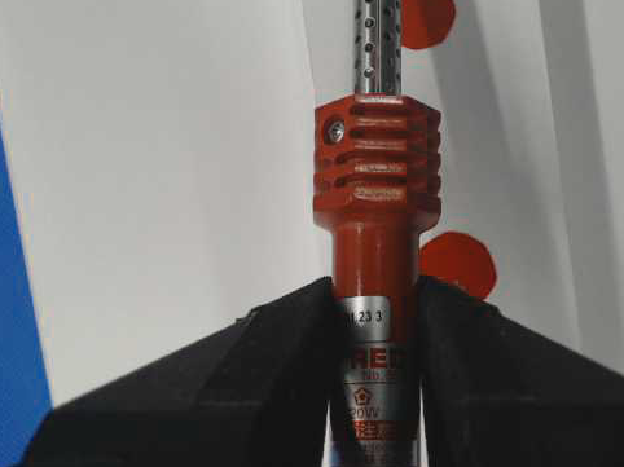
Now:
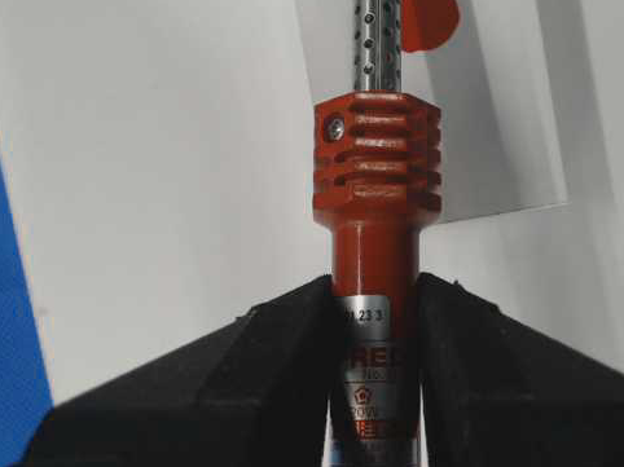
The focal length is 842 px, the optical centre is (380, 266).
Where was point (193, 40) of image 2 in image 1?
[232, 256]
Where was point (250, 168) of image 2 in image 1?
hidden
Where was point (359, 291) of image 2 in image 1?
moved
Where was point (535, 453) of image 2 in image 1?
on the gripper
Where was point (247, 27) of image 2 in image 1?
[285, 246]
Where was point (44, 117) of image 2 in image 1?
[88, 322]
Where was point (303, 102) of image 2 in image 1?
hidden
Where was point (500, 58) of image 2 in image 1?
[529, 307]
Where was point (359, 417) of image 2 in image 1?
moved
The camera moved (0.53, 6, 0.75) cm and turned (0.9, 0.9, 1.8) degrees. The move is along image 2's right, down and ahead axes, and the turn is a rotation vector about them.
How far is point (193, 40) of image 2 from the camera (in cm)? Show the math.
In image 1: (232, 256)
Lens distortion: small
Corrected for the turn = (232, 256) rotated by (-0.9, -0.9, -1.8) degrees = (218, 274)
Disparity in y = 274 - 40 = 234 px
Pixels from centre = 274 - 266 = 8 px
Depth = (focal length × move down - pixels from centre × move ahead) / disparity = (842 × 6 - 8 × 0.75) / 234 = (5052 - 6) / 234 = 5046 / 234 = 21.6 cm
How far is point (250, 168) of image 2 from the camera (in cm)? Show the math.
In image 1: hidden, so can't triangulate
Depth by eye ≈ 21.6 cm
